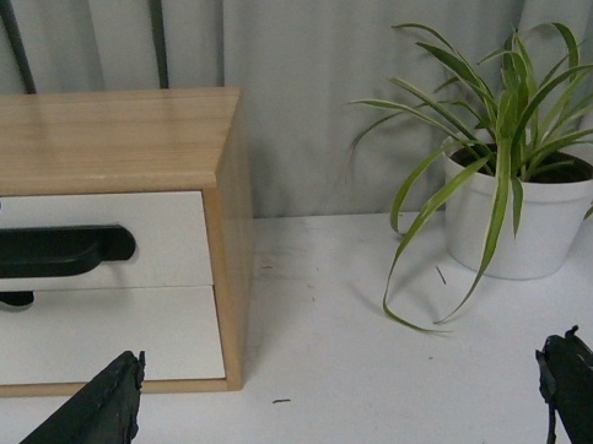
(1) From the viewpoint of this shot, is point (81, 91) under 40 centimetres away?
[A] Yes [B] No
Solution: B
(2) what depth is point (118, 163) at
[A] 16.8 centimetres [B] 72.1 centimetres [C] 34.8 centimetres
Solution: C
(3) Based on this photo, what's the distance between point (496, 68) and point (517, 128)?
[A] 9.1 centimetres [B] 14.0 centimetres
Solution: B
(4) how far is point (81, 91) from point (503, 96) in real life
[A] 24.8 centimetres [B] 49.8 centimetres
Solution: B
